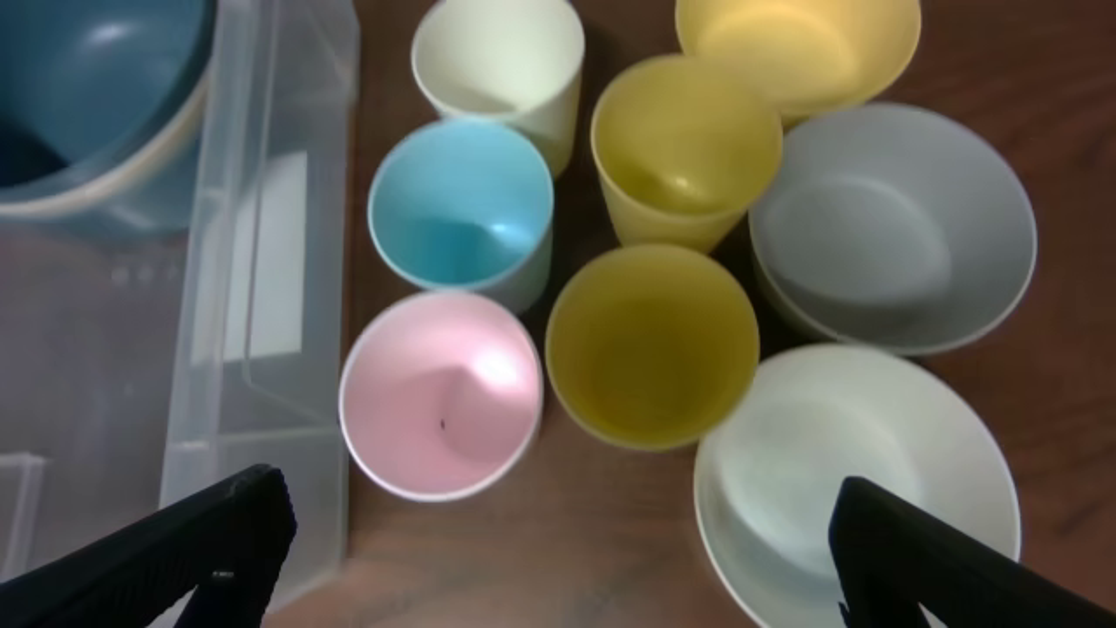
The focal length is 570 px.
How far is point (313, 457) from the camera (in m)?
0.283
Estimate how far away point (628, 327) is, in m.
0.271
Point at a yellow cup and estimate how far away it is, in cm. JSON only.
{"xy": [653, 332], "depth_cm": 27.4}
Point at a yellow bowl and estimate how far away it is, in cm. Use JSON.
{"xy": [820, 51], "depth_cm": 32.7}
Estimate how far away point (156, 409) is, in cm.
30.1
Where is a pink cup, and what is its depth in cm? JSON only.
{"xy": [440, 403], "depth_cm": 28.6}
